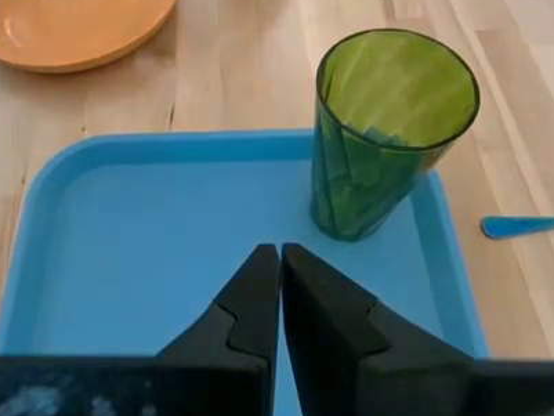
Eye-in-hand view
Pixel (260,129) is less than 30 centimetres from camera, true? nope
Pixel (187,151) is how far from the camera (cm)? about 40.7 centimetres
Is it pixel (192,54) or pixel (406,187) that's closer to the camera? pixel (406,187)
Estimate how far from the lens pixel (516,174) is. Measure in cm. about 42.8 centimetres
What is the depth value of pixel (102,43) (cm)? about 47.3 centimetres
